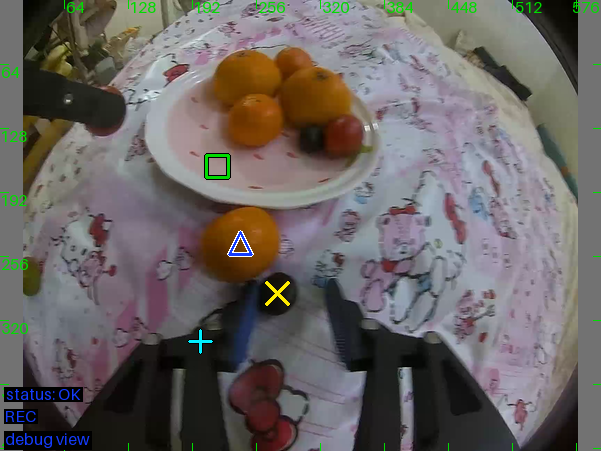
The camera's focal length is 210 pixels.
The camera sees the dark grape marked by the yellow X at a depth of 107 millimetres.
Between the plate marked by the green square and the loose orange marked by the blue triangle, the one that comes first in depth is the loose orange.
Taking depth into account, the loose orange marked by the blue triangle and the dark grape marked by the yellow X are 33 millimetres apart.
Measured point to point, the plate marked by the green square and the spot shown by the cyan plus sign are 119 millimetres apart.
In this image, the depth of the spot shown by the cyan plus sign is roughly 68 millimetres.
